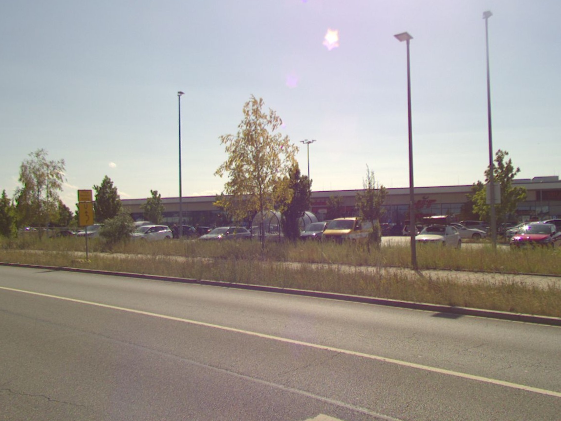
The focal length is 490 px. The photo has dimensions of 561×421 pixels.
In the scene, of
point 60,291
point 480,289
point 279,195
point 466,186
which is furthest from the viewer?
point 466,186

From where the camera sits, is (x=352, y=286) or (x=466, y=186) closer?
(x=352, y=286)

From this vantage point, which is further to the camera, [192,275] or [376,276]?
[192,275]

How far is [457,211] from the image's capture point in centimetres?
6869

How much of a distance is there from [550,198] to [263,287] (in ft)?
211

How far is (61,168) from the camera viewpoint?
109ft

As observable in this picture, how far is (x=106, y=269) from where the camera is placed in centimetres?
1615

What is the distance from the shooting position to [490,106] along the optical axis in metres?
21.8

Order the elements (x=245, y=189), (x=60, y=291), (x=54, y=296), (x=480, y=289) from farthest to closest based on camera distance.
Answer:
(x=245, y=189), (x=60, y=291), (x=54, y=296), (x=480, y=289)

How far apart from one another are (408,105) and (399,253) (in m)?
4.68

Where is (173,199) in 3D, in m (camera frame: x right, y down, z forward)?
(-17.23, -1.66, 77.91)

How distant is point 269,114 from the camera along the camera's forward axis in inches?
874

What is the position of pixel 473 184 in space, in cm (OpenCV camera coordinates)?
(2466, -322, 6323)

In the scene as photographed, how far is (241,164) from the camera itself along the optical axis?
2176 cm

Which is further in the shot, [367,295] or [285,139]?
[285,139]

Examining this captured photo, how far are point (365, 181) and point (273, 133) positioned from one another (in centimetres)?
543

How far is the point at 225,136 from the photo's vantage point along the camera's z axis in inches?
842

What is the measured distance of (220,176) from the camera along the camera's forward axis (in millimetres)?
21695

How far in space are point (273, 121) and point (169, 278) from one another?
424 inches

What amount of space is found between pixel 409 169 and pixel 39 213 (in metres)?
24.7

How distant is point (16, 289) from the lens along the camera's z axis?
37.4 feet

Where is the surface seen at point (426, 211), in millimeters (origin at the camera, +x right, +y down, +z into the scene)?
(20670, 122, 69932)

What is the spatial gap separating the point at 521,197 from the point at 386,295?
92.0 feet
